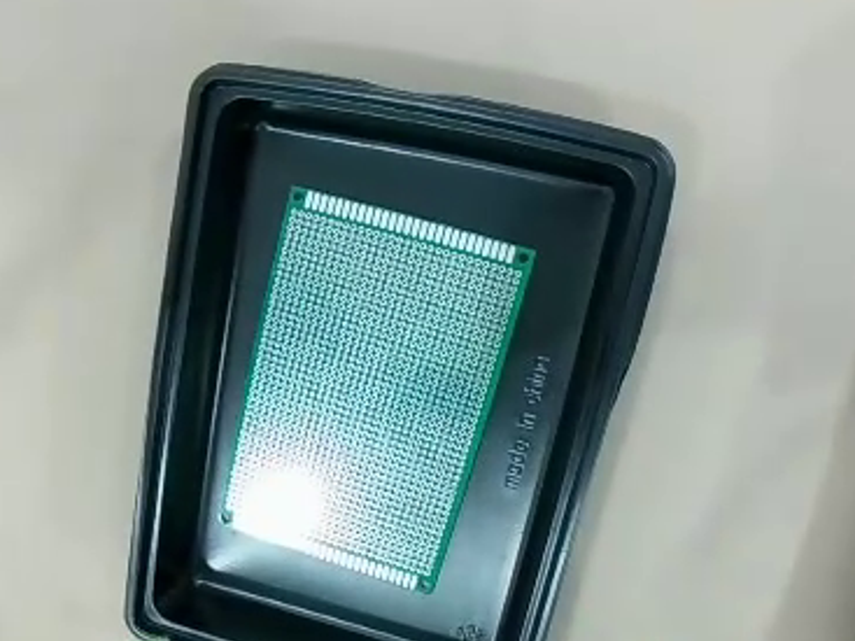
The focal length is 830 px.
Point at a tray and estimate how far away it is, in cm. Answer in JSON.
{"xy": [401, 616], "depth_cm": 28.4}
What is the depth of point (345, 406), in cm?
27.0
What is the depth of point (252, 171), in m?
0.256
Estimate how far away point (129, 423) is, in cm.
29.0
